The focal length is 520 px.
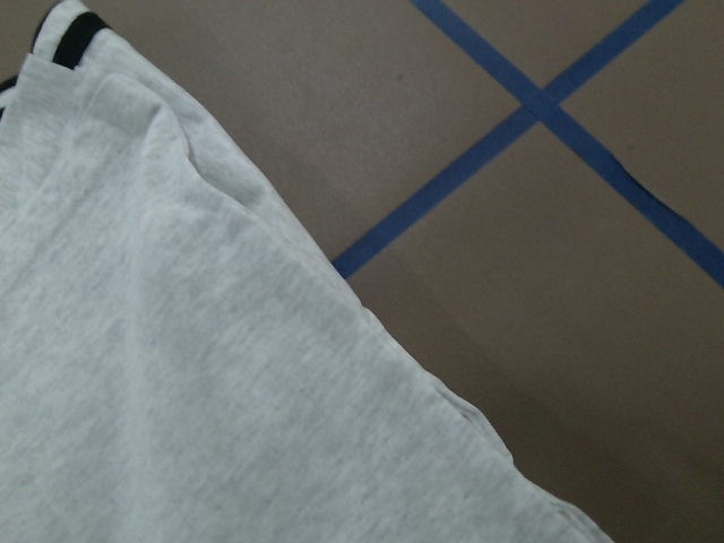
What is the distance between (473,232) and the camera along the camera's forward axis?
0.690 feet

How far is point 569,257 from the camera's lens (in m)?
0.202

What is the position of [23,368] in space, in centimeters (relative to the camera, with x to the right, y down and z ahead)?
(-14.4, 4.2, 22.1)

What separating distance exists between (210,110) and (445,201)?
119mm

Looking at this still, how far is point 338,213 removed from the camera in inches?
8.73

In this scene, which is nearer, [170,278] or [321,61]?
[170,278]

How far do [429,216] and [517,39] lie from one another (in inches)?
3.51

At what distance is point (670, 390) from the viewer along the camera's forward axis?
185mm

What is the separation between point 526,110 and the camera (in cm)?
21.9

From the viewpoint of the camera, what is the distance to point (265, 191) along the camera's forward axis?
0.214 meters

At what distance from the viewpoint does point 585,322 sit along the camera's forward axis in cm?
19.6

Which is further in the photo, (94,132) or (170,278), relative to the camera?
(94,132)

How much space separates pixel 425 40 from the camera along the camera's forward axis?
0.235 metres

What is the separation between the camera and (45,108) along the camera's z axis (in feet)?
0.802

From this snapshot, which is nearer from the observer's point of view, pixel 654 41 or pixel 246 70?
pixel 654 41

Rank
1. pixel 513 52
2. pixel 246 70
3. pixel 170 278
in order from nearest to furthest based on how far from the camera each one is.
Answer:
pixel 170 278 → pixel 513 52 → pixel 246 70

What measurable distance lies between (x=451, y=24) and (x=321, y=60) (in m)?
0.061

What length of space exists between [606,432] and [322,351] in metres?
0.106

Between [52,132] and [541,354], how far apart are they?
0.237m

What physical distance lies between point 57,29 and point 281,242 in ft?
0.497

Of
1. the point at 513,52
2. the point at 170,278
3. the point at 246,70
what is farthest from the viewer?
the point at 246,70

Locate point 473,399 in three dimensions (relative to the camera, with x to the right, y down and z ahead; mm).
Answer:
(41, 49, 195)

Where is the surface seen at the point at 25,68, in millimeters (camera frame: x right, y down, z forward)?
(-159, -95, 246)
